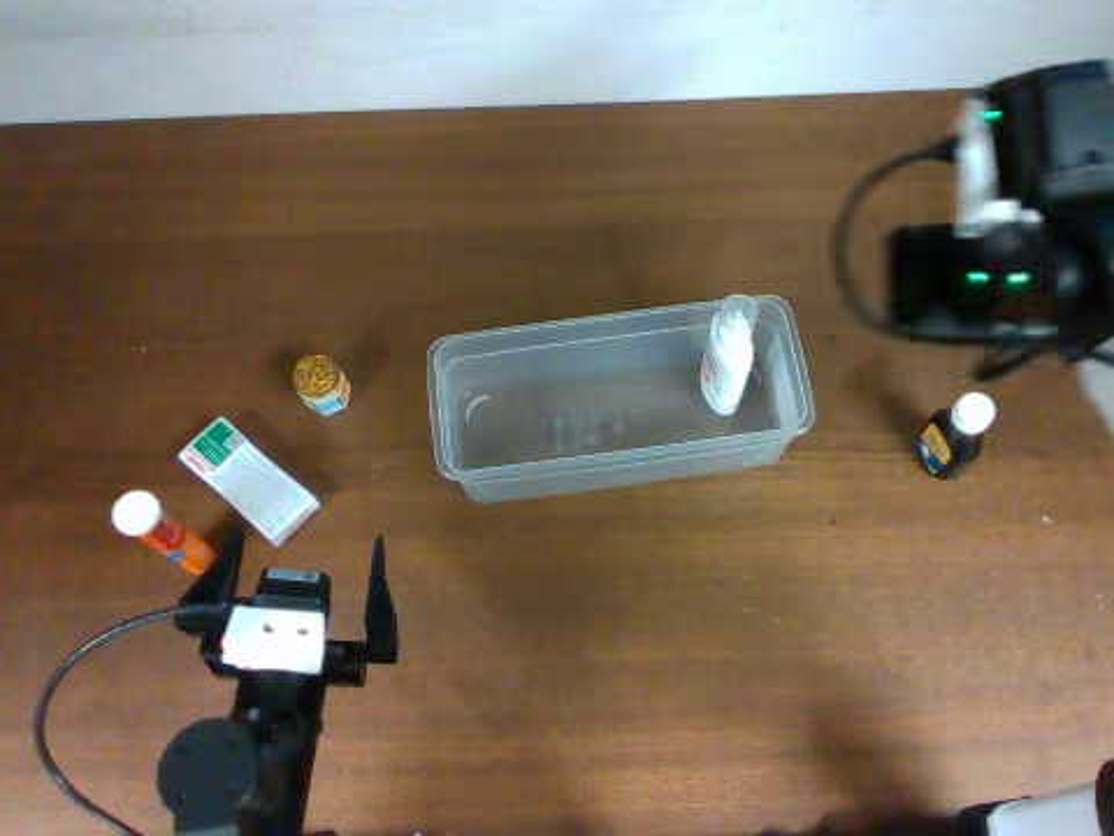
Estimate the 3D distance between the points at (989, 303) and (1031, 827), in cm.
31.2
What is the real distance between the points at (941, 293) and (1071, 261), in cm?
17.3
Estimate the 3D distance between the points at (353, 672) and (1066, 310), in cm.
49.6
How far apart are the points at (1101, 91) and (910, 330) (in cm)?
19.3
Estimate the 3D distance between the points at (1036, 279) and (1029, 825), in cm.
34.6
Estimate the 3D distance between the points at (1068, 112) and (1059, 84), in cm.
1.4
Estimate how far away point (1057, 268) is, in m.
0.46
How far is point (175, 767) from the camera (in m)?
0.59
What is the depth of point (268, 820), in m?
0.62
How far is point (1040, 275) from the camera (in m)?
0.48
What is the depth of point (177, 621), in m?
0.69
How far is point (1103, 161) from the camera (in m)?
0.51
